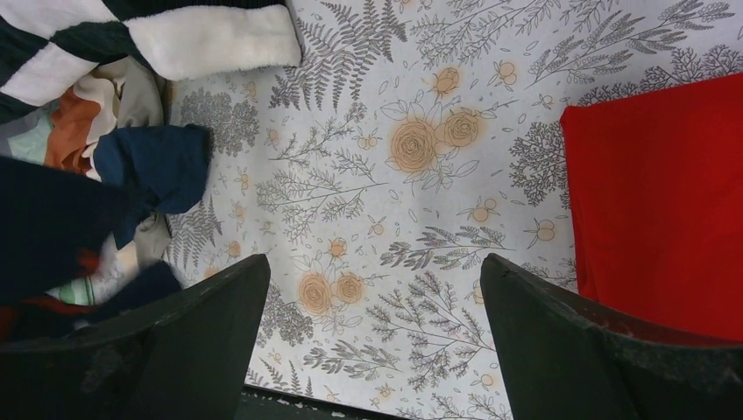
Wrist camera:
Input: Suppose I mirror this picture across its horizontal axis. Would the dark blue cloth at pixel (151, 159) then appear on the left or right?
Output: left
Input: Relative to the dark blue cloth at pixel (151, 159), is steering to the left a move toward or away from it?
Output: toward
